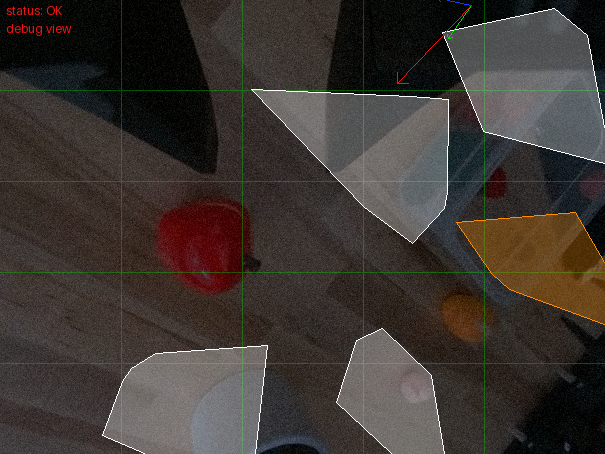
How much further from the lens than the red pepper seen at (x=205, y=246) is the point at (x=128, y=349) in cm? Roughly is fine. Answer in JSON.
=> {"estimate_cm": 6}
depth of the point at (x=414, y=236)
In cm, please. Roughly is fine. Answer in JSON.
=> {"estimate_cm": 37}
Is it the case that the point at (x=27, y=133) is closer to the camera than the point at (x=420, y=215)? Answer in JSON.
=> {"estimate": true}
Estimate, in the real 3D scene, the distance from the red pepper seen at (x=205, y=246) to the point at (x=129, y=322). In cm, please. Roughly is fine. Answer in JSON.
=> {"estimate_cm": 10}
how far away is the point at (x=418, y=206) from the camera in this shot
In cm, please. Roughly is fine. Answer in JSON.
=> {"estimate_cm": 31}
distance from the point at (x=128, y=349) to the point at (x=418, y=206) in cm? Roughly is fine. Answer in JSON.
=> {"estimate_cm": 24}
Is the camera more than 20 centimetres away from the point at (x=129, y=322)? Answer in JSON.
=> {"estimate": true}
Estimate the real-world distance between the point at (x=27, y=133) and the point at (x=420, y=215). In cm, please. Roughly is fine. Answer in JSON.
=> {"estimate_cm": 26}
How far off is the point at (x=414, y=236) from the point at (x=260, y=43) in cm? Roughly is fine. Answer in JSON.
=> {"estimate_cm": 21}
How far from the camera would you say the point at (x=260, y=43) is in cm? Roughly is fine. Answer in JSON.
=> {"estimate_cm": 25}
